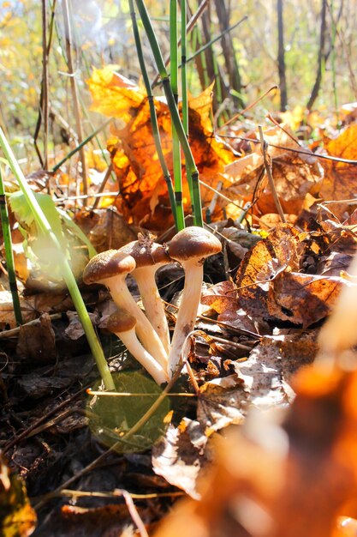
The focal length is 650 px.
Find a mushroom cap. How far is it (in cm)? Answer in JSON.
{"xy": [108, 266], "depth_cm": 33.5}
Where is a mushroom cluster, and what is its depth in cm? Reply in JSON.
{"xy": [155, 320], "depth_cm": 37.7}
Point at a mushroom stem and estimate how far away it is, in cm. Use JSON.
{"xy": [186, 310], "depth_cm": 36.5}
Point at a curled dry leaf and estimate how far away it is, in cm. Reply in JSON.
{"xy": [144, 153], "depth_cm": 52.8}
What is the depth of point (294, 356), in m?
0.339
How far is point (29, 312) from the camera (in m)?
0.448
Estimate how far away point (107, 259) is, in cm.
33.8
